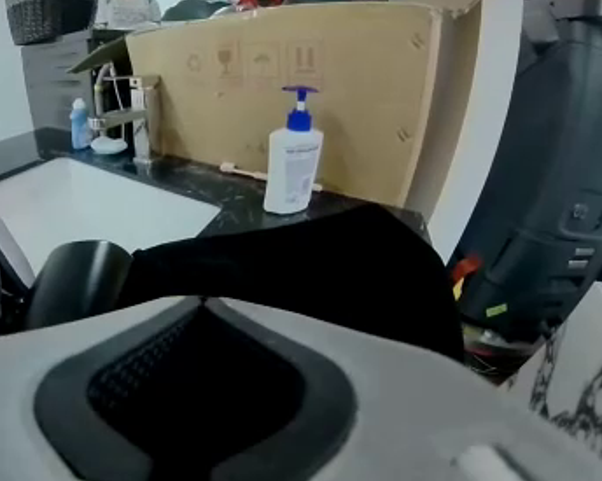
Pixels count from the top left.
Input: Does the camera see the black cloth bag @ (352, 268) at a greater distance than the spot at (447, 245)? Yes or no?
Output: no
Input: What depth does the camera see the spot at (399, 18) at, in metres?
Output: approximately 0.252 metres
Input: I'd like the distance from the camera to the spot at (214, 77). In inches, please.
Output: approximately 13.5 inches
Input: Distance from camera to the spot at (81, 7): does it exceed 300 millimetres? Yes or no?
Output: yes
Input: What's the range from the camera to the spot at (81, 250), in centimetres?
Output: approximately 12.8 centimetres
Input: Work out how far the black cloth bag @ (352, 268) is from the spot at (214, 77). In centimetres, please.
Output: approximately 33.5 centimetres
